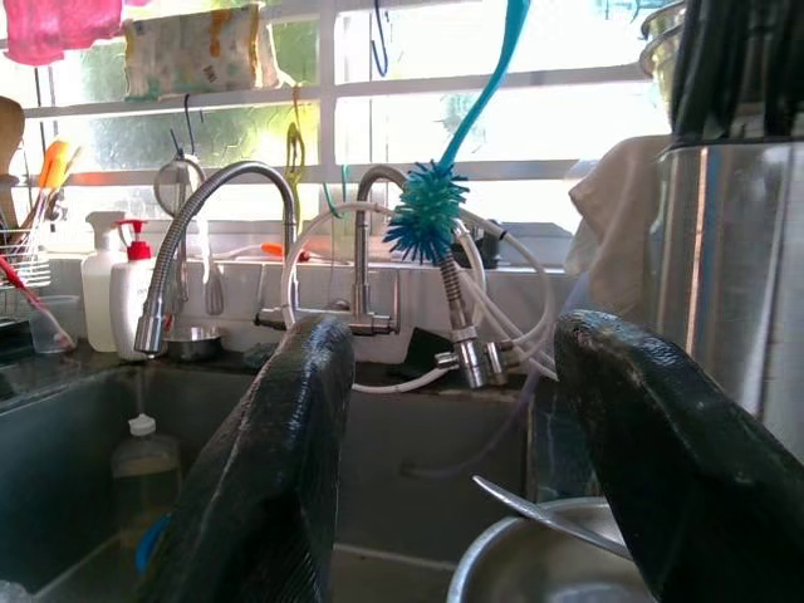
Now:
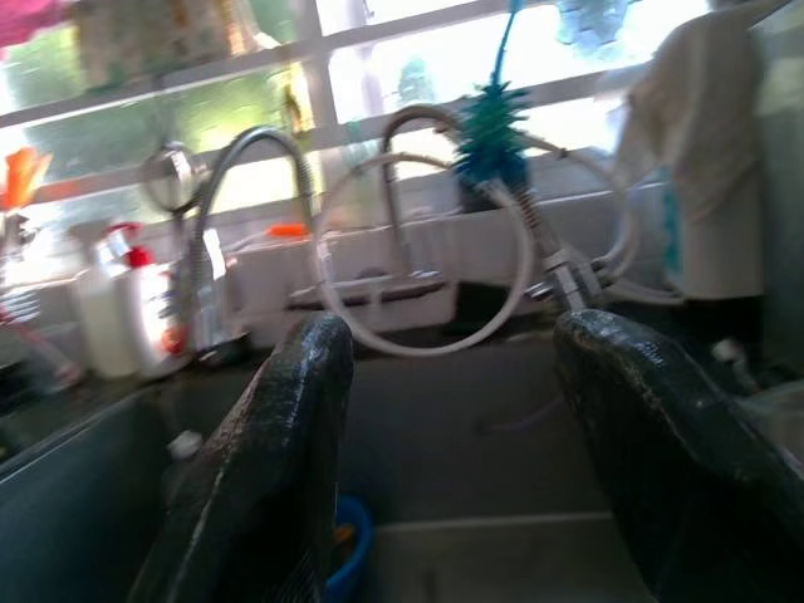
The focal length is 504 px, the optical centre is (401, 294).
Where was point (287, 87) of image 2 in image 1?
[292, 124]
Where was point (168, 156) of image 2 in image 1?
[181, 167]
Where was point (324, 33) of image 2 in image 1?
[336, 81]
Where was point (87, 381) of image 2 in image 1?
[75, 350]
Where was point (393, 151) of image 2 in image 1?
[368, 200]
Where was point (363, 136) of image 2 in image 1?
[354, 178]
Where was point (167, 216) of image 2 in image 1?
[171, 219]
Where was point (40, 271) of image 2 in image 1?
[66, 244]
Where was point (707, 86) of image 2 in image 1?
[633, 202]
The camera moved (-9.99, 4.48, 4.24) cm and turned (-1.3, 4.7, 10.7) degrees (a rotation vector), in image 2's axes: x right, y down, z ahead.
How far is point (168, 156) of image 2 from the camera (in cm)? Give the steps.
Match in image 1: (181, 167)
Lens distortion: small
Corrected for the turn = (181, 167) rotated by (1.3, -4.7, -10.7) degrees = (107, 198)
Shift in x = 107 - 168 = -61 px
Pixels from centre = 107 - 401 = -294 px
Depth = (focal length * move right - pixels from centre * move ahead) / shift = (504 * (-9.99) - (-294) * 4.24) / (-61) = (-5034.96 - (-1246.56)) / (-61) = -3788.4 / (-61) = 62.1 cm
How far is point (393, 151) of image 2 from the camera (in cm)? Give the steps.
Match in image 1: (368, 200)
Lens distortion: small
Corrected for the turn = (368, 200) rotated by (1.3, -4.7, -10.7) degrees = (308, 199)
Shift in x = 308 - 393 = -85 px
Pixels from centre = 308 - 401 = -93 px
Depth = (focal length * move right - pixels from centre * move ahead) / shift = (504 * (-9.99) - (-93) * 4.24) / (-85) = (-5034.96 - (-394.32)) / (-85) = -4640.64 / (-85) = 54.6 cm
